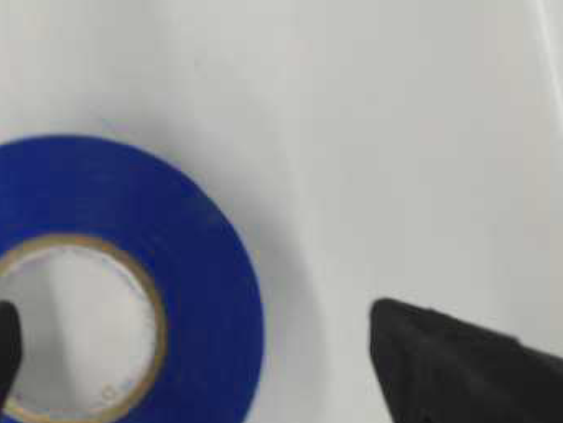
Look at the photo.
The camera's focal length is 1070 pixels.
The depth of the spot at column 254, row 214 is twenty-two centimetres.
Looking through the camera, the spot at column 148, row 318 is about twenty centimetres away.
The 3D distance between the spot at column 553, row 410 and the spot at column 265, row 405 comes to twelve centimetres.
